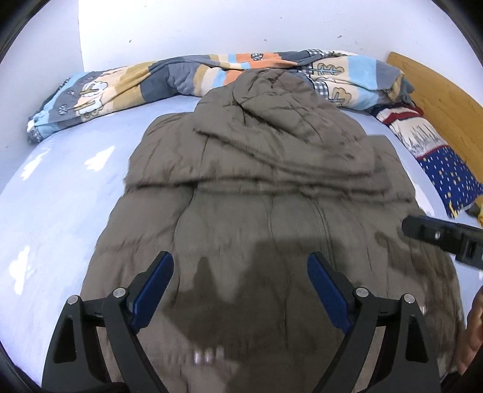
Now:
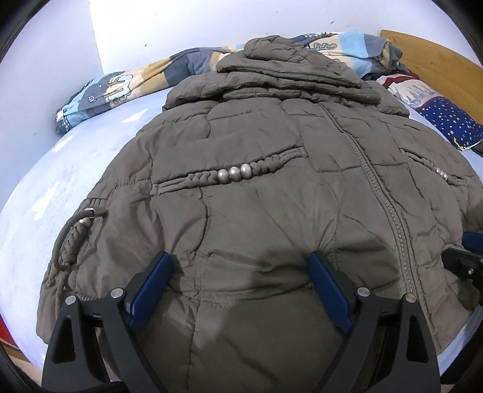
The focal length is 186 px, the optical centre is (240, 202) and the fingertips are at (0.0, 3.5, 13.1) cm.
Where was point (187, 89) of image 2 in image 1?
[151, 170]
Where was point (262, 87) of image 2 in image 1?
[250, 180]
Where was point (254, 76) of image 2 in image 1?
[242, 166]
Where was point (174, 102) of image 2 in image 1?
[135, 186]
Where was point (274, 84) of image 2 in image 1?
[267, 178]
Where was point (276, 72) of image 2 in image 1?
[272, 160]
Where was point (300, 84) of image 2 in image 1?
[302, 180]
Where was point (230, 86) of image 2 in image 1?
[206, 177]
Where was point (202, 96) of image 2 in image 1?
[170, 183]
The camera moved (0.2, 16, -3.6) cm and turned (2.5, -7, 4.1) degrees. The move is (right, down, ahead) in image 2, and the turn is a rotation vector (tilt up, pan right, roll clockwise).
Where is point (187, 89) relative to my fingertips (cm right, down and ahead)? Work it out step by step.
Match in image 1: (151, 170)
Lens distortion: too large to triangulate
Estimated depth ≈ 25.3 cm
Right of the camera ≈ -8.7 cm
Down from the camera ≈ -18.4 cm
Offset = (right, down, depth) - fingertips = (-8.7, -18.4, 25.3) - (0.0, 3.5, 13.1) = (-8.7, -21.9, 12.2) cm
Is that point where the fingertips would close? no
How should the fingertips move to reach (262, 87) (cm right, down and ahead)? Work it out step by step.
Match in image 1: (250, 180)
Lens distortion: too large to triangulate
Estimated depth ≈ 24.7 cm
Right of the camera ≈ 3.4 cm
Down from the camera ≈ -17.8 cm
Offset = (right, down, depth) - fingertips = (3.4, -17.8, 24.7) - (0.0, 3.5, 13.1) = (3.4, -21.3, 11.6) cm
Is that point where the fingertips would close? no
